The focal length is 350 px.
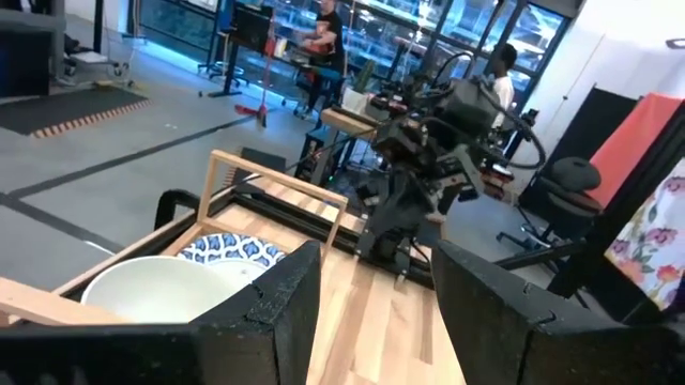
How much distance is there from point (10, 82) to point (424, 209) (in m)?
3.435

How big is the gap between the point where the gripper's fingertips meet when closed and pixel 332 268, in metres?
0.627

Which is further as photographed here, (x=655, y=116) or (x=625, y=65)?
(x=625, y=65)

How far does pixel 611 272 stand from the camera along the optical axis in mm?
2993

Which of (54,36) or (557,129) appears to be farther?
(557,129)

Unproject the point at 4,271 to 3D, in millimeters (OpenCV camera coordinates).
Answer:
(-1340, 297, 1348)

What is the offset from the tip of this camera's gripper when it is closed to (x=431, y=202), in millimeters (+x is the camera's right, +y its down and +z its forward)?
(103, -10, 345)

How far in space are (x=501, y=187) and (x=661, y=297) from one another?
258.0 cm

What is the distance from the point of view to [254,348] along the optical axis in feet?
0.164

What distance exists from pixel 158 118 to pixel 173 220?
10.096 ft

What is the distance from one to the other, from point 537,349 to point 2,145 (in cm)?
292.7

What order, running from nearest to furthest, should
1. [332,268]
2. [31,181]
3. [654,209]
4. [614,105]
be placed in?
1. [332,268]
2. [31,181]
3. [654,209]
4. [614,105]

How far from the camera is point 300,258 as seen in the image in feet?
0.293

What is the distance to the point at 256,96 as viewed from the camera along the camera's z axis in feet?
15.816

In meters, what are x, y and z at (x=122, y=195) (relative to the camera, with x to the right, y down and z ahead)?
(-1.333, -0.003, 2.049)

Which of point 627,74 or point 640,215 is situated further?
point 627,74

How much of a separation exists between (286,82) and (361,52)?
1099 millimetres

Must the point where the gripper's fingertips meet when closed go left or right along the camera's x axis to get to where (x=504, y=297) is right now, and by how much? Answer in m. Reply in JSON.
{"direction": "right", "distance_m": 0.021}

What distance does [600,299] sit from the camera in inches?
118.79

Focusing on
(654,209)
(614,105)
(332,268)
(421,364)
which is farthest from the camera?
(614,105)

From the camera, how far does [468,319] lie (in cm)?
8.1

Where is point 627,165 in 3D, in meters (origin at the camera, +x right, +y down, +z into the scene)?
(2.539, -0.274, 3.085)

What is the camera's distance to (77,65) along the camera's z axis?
3.393m

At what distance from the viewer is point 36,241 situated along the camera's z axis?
1.532 meters

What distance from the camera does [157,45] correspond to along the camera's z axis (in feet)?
16.295

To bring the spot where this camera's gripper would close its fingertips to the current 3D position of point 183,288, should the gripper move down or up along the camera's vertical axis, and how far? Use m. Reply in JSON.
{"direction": "down", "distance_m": 0.089}

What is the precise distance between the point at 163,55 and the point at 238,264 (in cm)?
563.0
